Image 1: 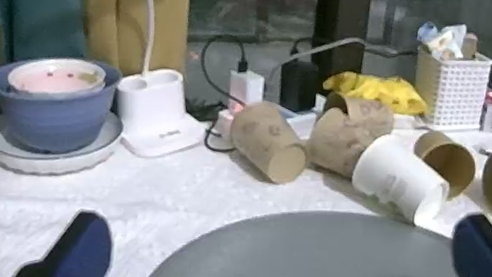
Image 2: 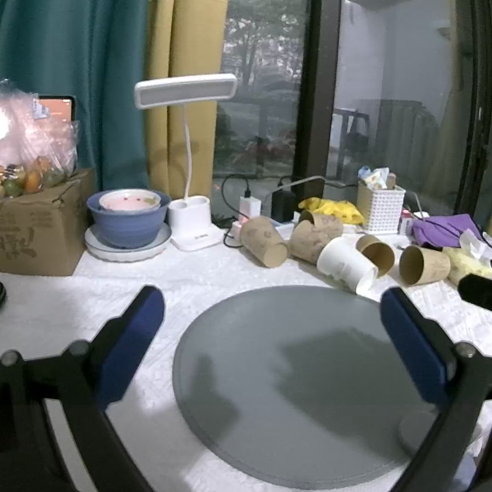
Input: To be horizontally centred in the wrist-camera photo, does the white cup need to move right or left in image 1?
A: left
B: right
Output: A
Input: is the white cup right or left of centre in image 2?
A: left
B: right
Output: B
